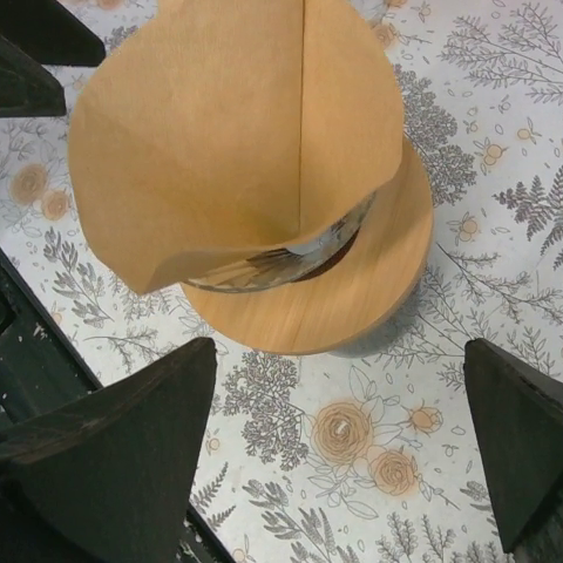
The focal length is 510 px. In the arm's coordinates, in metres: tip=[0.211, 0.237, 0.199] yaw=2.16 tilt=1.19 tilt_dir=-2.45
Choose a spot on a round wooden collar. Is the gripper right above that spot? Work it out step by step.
Round wooden collar: pixel (304, 317)
Spot straight below the gripper: (410, 401)
Offset right in the image ≈ -0.028 m
Offset up in the image ≈ 0.023 m
Image right, in the arm's axes = (cos(yaw), sin(yaw)) = (cos(2.16), sin(2.16)) = (-0.556, 0.831)
Image up, in the arm's axes = (-sin(yaw), cos(yaw)) = (-0.831, -0.556)
Move = offset right × image right + offset up × image up = -0.028 × (-0.556, 0.831) + 0.023 × (-0.831, -0.556) = (-0.004, -0.036) m
New position = tip + move = (0.211, 0.237) + (-0.004, -0.036) = (0.207, 0.201) m
Distance to move = √((-0.004)² + (-0.036)²) = 0.036 m
Lined up (within 0.02 m)? 0.036 ≥ 0.02, so no
